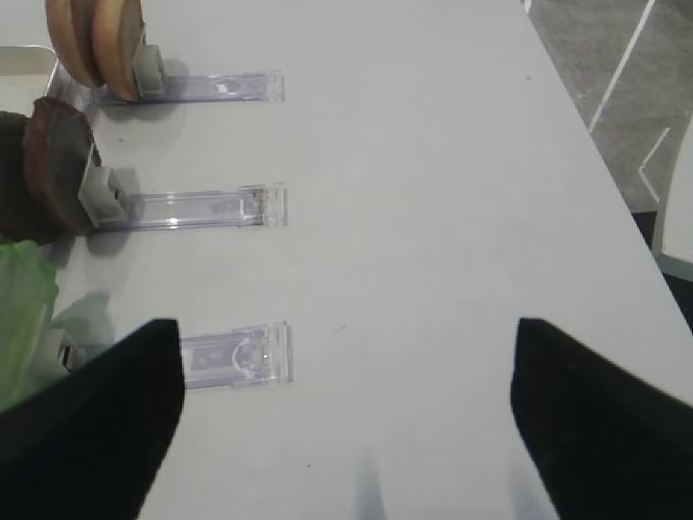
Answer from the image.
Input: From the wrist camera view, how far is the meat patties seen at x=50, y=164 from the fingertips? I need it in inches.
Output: About 9.5 in from the meat patties seen at x=50, y=164.
